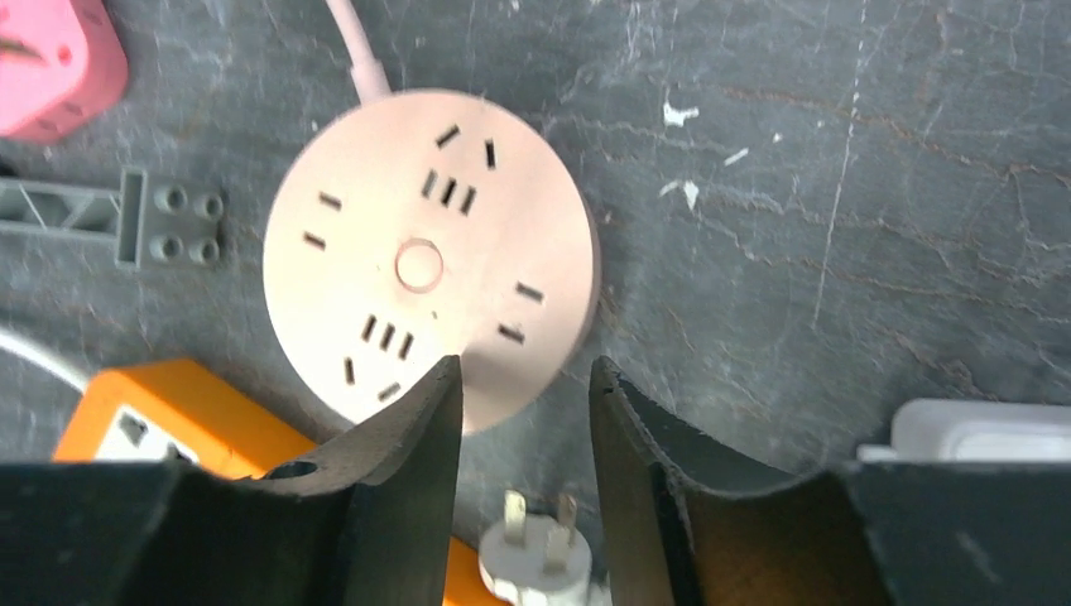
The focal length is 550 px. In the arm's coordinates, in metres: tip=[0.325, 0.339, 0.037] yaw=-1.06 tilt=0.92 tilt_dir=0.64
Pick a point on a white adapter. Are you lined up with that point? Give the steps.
White adapter: at (433, 246)
Going straight down, the gripper lands at: (527, 365)
Offset right in the picture ≈ -0.028 m
Offset up in the picture ≈ 0.033 m
Picture right, in the arm's axes = (cos(yaw), sin(yaw)) = (cos(-1.06), sin(-1.06)) = (0.489, -0.872)
Picture up, in the arm's axes = (-sin(yaw), cos(yaw)) = (0.872, 0.489)
Move = offset right × picture right + offset up × picture up = -0.028 × (0.489, -0.872) + 0.033 × (0.872, 0.489) = (0.015, 0.041) m
New position = tip + move = (0.325, 0.339) + (0.015, 0.041) = (0.340, 0.380) m
Length of the move = √(0.015² + 0.041²) = 0.044 m
Lined up (within 0.02 m)? 0.044 ≥ 0.02, so no
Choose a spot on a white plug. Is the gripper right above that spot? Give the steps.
White plug: at (533, 546)
Going straight down, the gripper lands at: (527, 365)
Offset right in the picture ≈ -0.001 m
Offset up in the picture ≈ -0.058 m
Picture right, in the arm's axes = (cos(yaw), sin(yaw)) = (cos(-1.06), sin(-1.06)) = (0.489, -0.872)
Picture up, in the arm's axes = (-sin(yaw), cos(yaw)) = (0.872, 0.489)
Move = offset right × picture right + offset up × picture up = -0.001 × (0.489, -0.872) + (-0.058) × (0.872, 0.489) = (-0.051, -0.027) m
New position = tip + move = (0.325, 0.339) + (-0.051, -0.027) = (0.274, 0.312) m
Length of the move = √((-0.051)² + (-0.027)²) = 0.058 m
Lined up (within 0.02 m)? 0.058 ≥ 0.02, so no
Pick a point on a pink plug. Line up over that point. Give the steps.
Pink plug: at (61, 87)
Going straight down, the gripper lands at: (527, 365)
Offset right in the picture ≈ -0.171 m
Offset up in the picture ≈ 0.094 m
Picture right, in the arm's axes = (cos(yaw), sin(yaw)) = (cos(-1.06), sin(-1.06)) = (0.489, -0.872)
Picture up, in the arm's axes = (-sin(yaw), cos(yaw)) = (0.872, 0.489)
Move = offset right × picture right + offset up × picture up = -0.171 × (0.489, -0.872) + 0.094 × (0.872, 0.489) = (-0.002, 0.195) m
New position = tip + move = (0.325, 0.339) + (-0.002, 0.195) = (0.323, 0.534) m
Length of the move = √((-0.002)² + 0.195²) = 0.195 m
Lined up before the move (within 0.02 m)? 0.195 ≥ 0.02, so no
